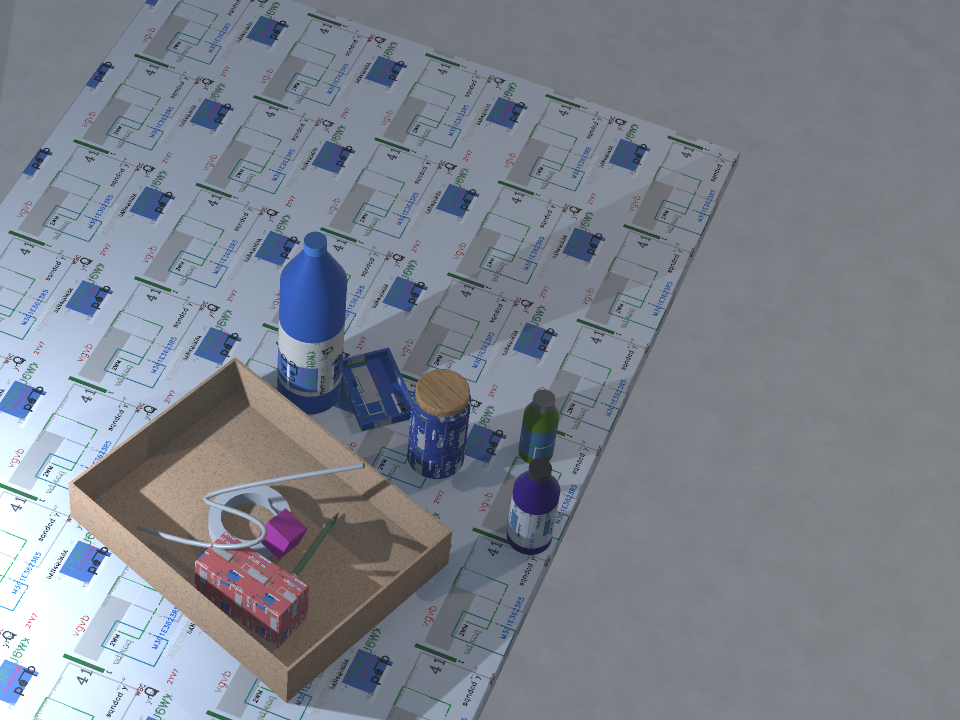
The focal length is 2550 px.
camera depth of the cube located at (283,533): 328cm
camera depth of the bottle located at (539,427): 340cm
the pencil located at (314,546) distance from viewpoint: 334cm
